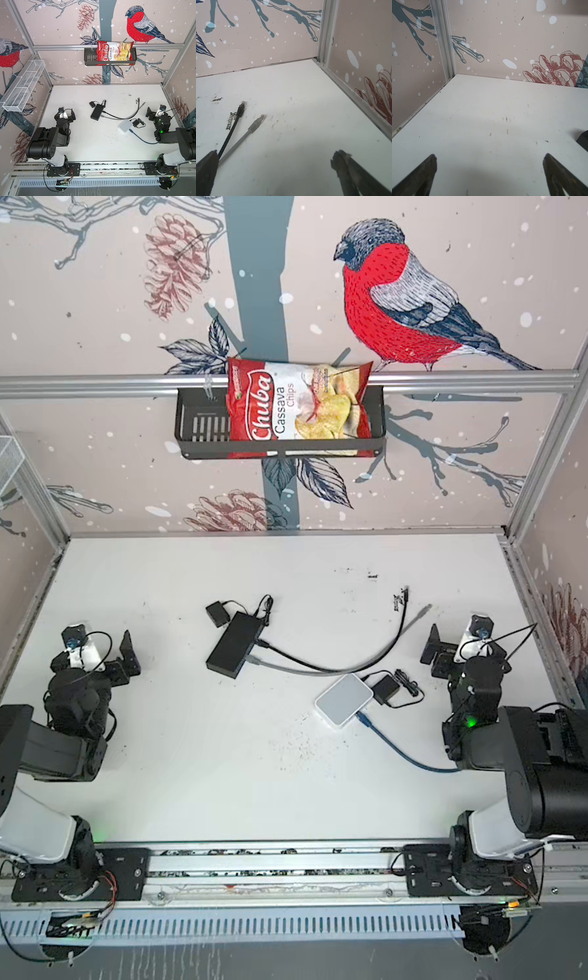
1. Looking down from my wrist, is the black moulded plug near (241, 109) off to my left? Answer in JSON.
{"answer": true}
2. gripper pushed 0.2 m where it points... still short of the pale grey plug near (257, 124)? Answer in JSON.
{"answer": false}
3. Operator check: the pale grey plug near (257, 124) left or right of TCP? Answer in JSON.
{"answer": "left"}
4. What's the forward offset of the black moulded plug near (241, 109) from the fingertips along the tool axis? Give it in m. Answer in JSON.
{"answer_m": 0.168}
